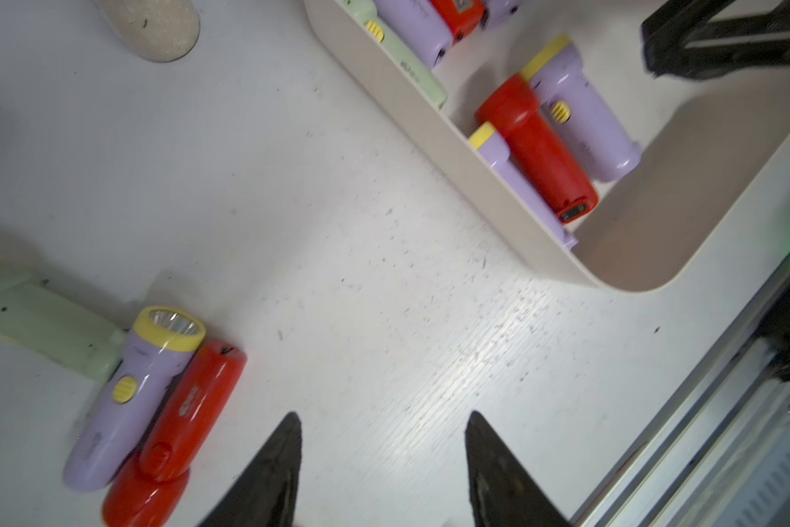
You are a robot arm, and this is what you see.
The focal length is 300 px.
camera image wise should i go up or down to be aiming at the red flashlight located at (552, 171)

up

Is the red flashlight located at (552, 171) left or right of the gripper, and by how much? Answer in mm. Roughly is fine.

140 to the right

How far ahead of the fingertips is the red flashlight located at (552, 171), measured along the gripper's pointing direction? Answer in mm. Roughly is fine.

183

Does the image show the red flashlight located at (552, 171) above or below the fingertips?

above

